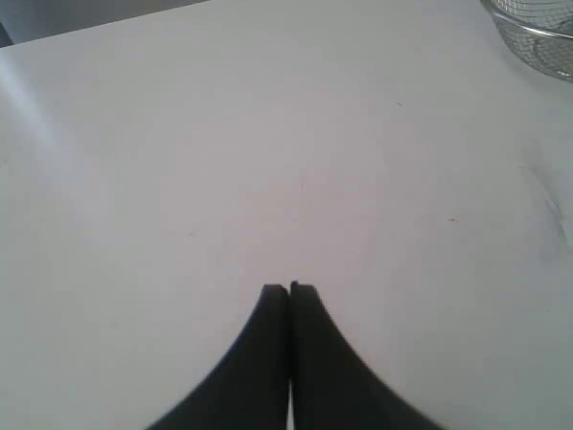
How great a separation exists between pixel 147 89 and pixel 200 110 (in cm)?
9.3

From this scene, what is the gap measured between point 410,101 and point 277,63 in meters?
0.164

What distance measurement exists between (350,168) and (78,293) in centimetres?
21.2

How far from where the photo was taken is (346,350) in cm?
8.5

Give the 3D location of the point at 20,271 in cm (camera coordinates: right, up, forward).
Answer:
(-19.0, -4.0, 34.0)

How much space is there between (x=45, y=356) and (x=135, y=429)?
3.20 inches

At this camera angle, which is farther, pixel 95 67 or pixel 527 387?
pixel 95 67

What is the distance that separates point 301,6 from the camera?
0.600 m

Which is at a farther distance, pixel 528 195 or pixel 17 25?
pixel 17 25

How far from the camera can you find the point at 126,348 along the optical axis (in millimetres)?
279

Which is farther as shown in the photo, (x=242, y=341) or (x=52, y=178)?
(x=52, y=178)

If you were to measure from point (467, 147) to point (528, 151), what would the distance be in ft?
0.134

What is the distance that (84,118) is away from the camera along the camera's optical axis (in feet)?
1.611

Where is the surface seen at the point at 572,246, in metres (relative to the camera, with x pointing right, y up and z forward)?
(0.165, -0.018, 0.278)

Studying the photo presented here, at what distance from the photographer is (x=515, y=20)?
344mm

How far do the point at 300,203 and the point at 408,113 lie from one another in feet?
0.440

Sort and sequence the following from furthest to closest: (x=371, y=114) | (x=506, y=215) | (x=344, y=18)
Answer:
1. (x=344, y=18)
2. (x=371, y=114)
3. (x=506, y=215)

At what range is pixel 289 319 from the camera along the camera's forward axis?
0.318 feet

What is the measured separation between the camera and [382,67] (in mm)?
457

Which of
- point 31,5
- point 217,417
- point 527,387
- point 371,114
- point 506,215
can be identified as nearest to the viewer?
point 217,417

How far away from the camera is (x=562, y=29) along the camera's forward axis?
15.83 inches

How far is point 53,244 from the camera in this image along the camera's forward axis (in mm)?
356

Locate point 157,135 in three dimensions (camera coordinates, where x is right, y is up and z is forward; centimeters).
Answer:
(-12.2, 7.5, 44.4)
